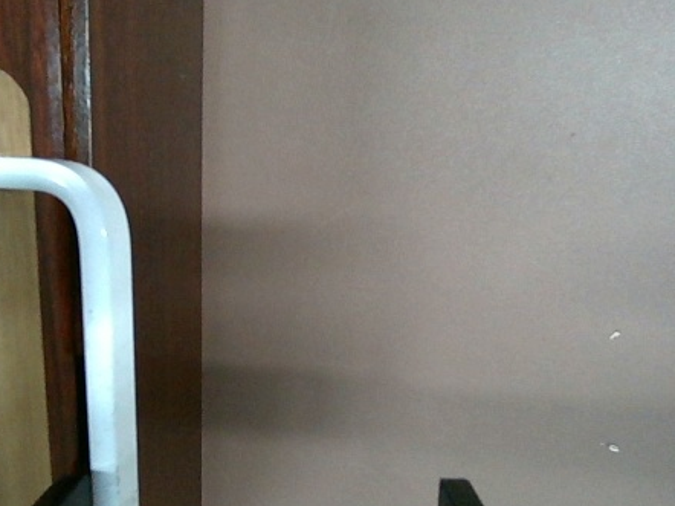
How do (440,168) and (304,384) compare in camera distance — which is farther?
(304,384)

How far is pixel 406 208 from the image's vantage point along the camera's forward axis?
27.9 cm

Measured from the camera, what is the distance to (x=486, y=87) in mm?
268

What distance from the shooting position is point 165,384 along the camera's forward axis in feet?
0.83

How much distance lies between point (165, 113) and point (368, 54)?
0.10 metres

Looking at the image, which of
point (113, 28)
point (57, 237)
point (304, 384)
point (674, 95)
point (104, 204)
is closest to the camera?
point (104, 204)

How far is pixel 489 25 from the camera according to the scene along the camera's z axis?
0.26 meters

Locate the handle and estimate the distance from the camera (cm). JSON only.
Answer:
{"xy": [106, 369], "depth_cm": 13.8}

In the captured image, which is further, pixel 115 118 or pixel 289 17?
pixel 289 17

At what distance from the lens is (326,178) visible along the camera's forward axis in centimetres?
28.2

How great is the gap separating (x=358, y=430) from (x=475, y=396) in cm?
6.1

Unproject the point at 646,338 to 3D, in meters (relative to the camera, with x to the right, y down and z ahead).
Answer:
(0.140, 0.039, 0.274)

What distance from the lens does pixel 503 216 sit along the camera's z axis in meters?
0.27

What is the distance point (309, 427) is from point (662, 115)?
0.705 ft

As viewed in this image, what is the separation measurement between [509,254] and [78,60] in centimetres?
19.5

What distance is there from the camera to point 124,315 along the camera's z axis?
0.14 metres

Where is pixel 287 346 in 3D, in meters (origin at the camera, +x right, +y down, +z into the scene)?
(-0.025, 0.047, 0.296)

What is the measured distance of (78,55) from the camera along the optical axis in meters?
0.17
